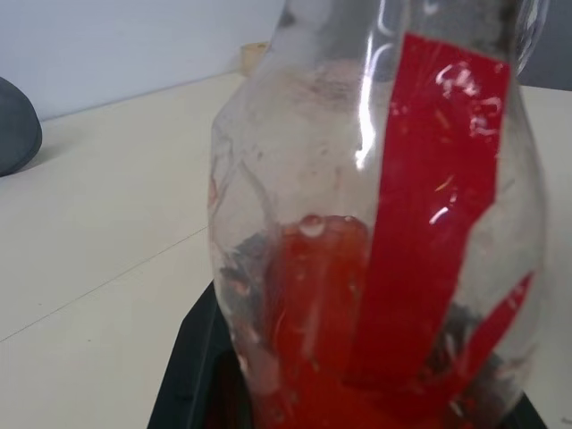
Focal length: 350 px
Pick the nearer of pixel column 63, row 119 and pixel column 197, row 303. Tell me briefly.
Pixel column 197, row 303, by the look of it.
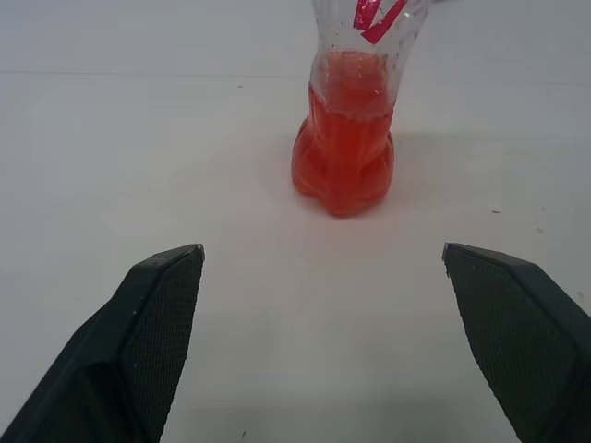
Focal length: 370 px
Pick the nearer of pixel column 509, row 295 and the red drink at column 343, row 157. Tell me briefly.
Pixel column 509, row 295, by the look of it.
